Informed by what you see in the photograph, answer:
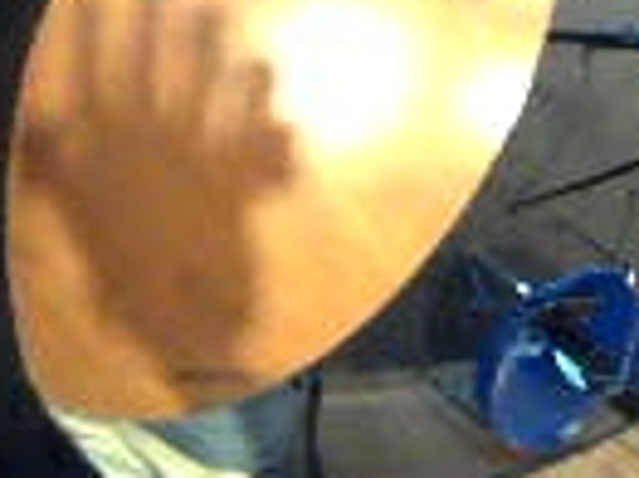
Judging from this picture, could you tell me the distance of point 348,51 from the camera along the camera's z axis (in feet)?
0.72

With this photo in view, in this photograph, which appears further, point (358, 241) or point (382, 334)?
point (382, 334)

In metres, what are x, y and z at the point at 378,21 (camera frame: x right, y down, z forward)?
(0.030, -0.138, 0.213)

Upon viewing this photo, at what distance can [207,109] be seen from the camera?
238 millimetres

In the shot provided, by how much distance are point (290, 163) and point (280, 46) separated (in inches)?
2.95

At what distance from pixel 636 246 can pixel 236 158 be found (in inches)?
62.76

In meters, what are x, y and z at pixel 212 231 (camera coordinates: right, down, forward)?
(-0.072, -0.002, 0.265)

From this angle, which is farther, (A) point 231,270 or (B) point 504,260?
(B) point 504,260

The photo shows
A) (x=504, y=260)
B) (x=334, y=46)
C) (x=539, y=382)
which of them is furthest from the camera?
(x=504, y=260)

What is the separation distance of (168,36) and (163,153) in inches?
2.90

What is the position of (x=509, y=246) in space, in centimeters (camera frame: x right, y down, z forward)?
(63.0, 5.5, 118.3)

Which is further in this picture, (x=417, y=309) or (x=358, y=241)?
(x=417, y=309)

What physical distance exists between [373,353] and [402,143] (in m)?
1.19

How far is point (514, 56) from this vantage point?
8.49 inches

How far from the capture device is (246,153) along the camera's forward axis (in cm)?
24.7

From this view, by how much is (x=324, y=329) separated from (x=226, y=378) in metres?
0.09

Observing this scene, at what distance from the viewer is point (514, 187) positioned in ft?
3.61

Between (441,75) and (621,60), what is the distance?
122.5 cm

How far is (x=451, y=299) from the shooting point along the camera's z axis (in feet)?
3.88

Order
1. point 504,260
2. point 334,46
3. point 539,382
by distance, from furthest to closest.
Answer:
point 504,260 → point 539,382 → point 334,46

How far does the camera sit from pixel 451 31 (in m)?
0.21

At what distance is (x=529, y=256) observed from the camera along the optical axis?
118.7 centimetres

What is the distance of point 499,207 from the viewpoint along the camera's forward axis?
3.719 feet
